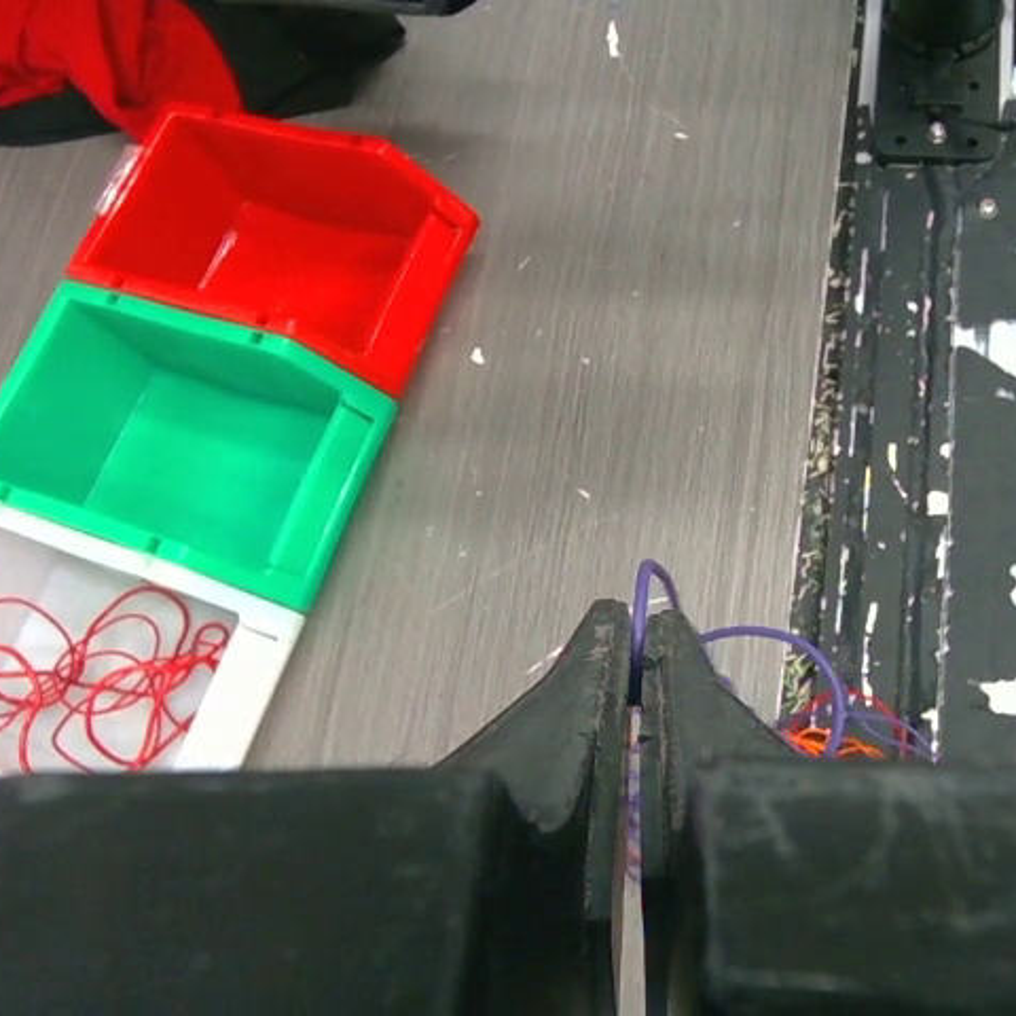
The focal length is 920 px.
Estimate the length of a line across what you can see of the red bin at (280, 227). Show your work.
Actual span: about 18.5 cm
Opposite edges: (128, 171), (447, 290)
Apparent span = sqrt((447 - 128)^2 + (290 - 171)^2) = 340 px
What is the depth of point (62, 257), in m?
0.582
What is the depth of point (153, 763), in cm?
46.8
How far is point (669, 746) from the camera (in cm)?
8.8
